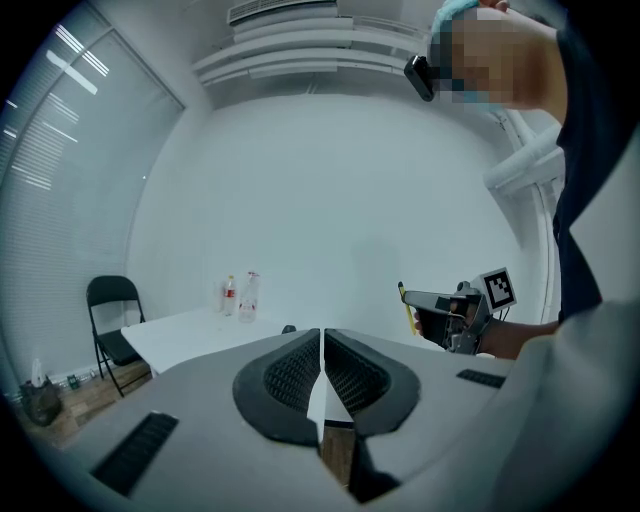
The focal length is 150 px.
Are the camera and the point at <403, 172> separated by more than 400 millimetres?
Yep.
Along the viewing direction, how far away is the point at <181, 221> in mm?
962 millimetres.
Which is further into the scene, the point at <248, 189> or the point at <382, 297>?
The point at <248, 189>.
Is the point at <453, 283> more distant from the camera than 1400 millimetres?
Nope.
